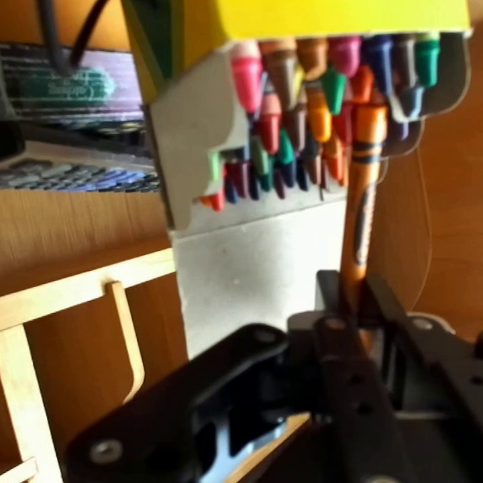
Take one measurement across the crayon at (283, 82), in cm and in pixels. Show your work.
True span ≈ 1.4 cm
Opposite edges: (277, 40), (288, 109)
Apparent span = √((288 − 277)² + (109 − 40)²) = 70 px
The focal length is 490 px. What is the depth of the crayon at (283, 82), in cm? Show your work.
Distance = focal length × true span ÷ apparent span = 490 × 1.4 ÷ 70 = 9.8 cm
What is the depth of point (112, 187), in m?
0.237
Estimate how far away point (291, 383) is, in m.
0.123
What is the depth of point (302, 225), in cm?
16.6
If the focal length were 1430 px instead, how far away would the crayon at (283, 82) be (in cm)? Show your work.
Distance = focal length × true span ÷ apparent span = 1430 × 1.4 ÷ 70 = 28.6 cm
